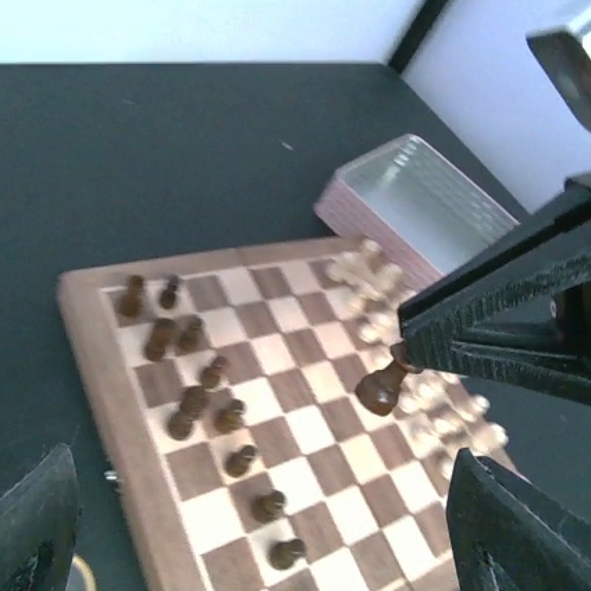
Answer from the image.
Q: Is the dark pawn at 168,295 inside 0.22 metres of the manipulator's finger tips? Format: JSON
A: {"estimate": false}
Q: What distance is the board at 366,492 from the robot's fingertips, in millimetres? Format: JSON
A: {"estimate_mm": 294}
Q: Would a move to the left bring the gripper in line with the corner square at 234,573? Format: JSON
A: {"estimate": true}
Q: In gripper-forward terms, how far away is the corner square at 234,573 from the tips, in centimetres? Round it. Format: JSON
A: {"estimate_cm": 14}
